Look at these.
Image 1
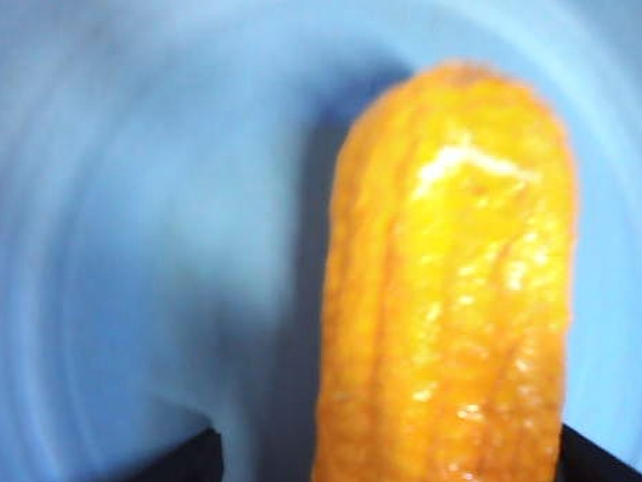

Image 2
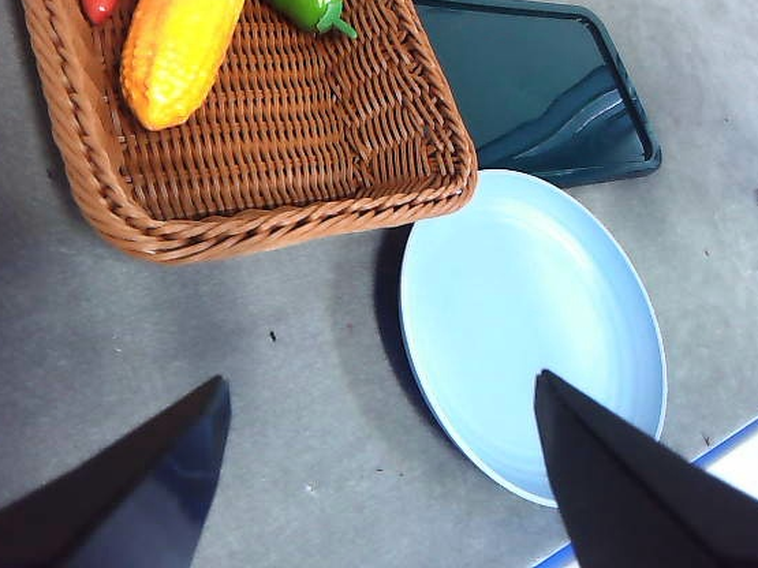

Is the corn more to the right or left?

left

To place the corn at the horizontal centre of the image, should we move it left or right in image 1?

left

